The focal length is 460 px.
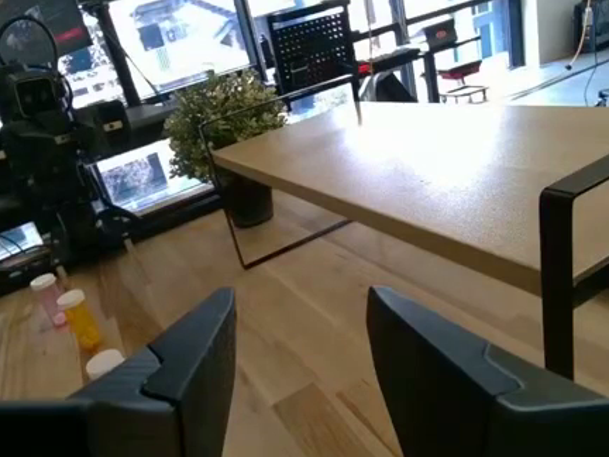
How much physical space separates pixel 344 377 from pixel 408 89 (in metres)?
2.937

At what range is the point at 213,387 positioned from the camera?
7.7 centimetres

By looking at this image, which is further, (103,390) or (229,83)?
(229,83)

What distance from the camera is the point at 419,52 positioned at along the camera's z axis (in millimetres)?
2752

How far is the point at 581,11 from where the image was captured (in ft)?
12.733

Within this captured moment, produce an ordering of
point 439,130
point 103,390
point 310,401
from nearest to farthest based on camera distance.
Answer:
point 103,390
point 310,401
point 439,130

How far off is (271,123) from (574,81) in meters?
3.639

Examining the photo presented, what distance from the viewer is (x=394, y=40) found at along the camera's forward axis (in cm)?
333.6

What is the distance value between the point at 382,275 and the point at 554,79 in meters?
3.753

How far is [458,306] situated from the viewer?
1.346 feet

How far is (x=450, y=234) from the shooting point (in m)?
0.211

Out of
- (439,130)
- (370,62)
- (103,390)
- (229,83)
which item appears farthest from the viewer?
(370,62)

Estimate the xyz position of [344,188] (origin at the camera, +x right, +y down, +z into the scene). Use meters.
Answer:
(0.025, -0.026, 0.300)

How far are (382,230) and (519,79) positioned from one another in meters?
4.008

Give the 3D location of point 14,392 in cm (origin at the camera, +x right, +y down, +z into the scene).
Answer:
(-28.3, 16.1, 42.0)

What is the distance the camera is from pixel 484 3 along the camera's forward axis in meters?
3.597

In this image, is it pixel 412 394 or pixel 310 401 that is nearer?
pixel 412 394

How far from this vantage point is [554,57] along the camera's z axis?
3.936 metres

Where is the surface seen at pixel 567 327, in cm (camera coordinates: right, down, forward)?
(9.6, 3.6, 17.4)

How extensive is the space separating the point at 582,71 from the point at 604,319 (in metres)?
3.997

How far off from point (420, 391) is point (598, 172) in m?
0.136

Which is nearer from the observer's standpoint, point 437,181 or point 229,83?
point 437,181

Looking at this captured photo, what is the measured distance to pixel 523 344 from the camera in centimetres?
35.3
